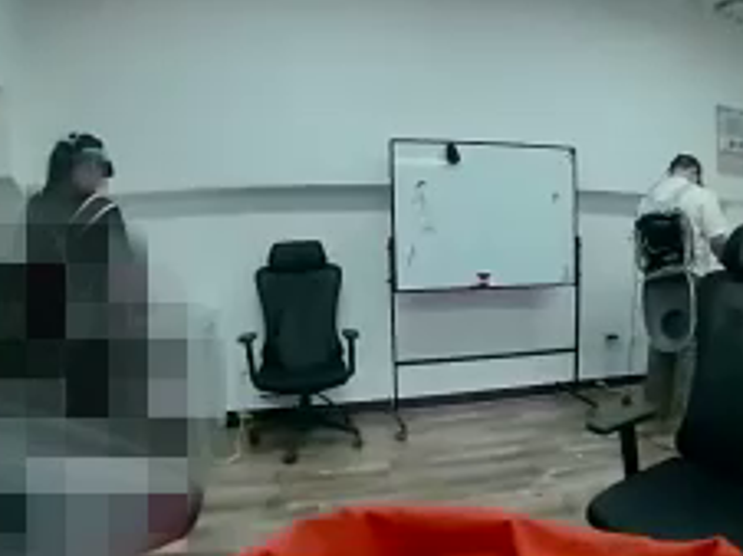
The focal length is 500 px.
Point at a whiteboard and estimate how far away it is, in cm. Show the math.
Position in the image: (491, 222)
Edge pixels: (392, 215), (573, 215)
Size in pixels = 573 - 392 = 181 px
Actual size ~ 116.5 cm
Depth = focal length * actual size / size in pixels = 500 * 116.5 / 181 = 321.8 cm
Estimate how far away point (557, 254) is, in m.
3.15
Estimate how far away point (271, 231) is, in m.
2.87
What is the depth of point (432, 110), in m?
2.97
